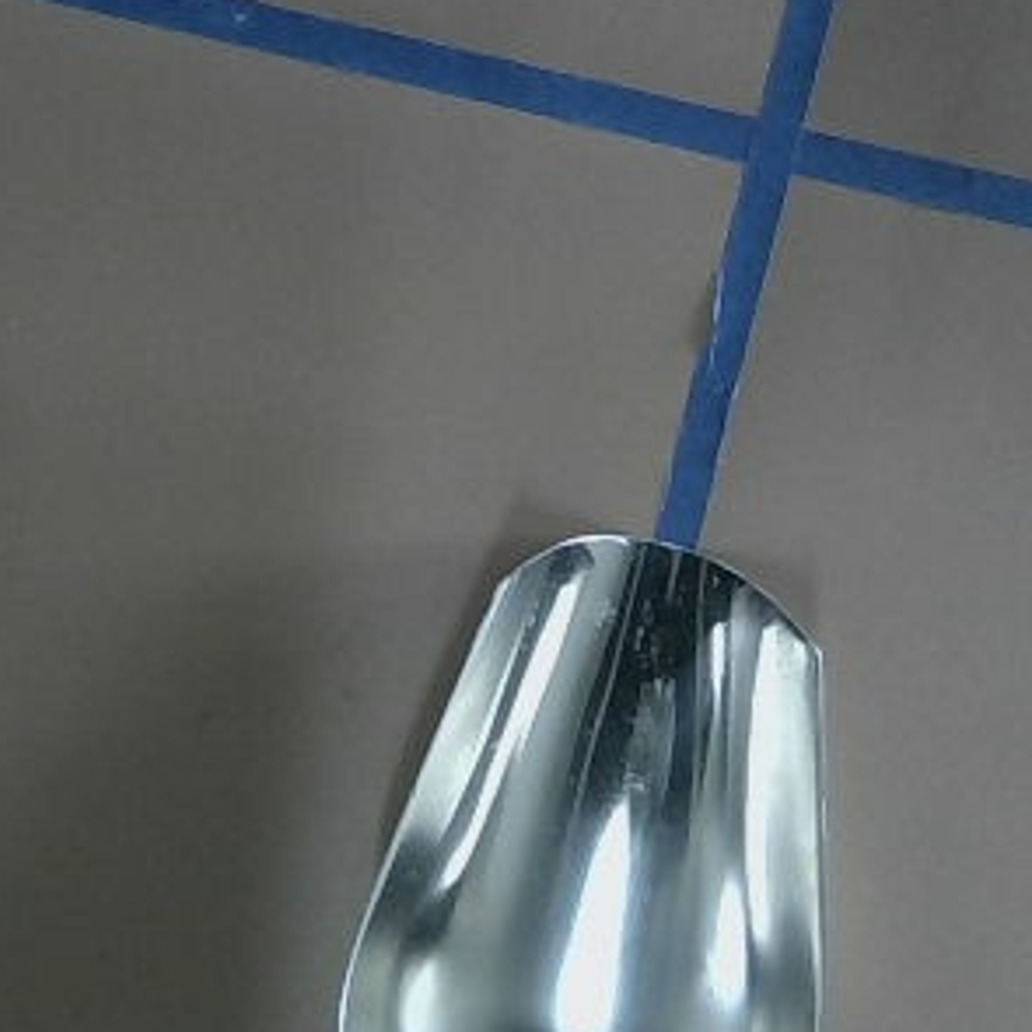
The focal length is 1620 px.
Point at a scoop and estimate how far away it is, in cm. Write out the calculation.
Pixel: (578, 984)
Edge pixels: (358, 942), (820, 942)
Size in the image = 820 − 358 = 462 px
Actual size ≈ 9.7 cm
Distance from the camera = focal length × actual size / size in the image = 1620 × 9.7 / 462 = 34.0 cm
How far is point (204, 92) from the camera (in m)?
0.349
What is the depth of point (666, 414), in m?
0.353
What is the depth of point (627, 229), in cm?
35.0
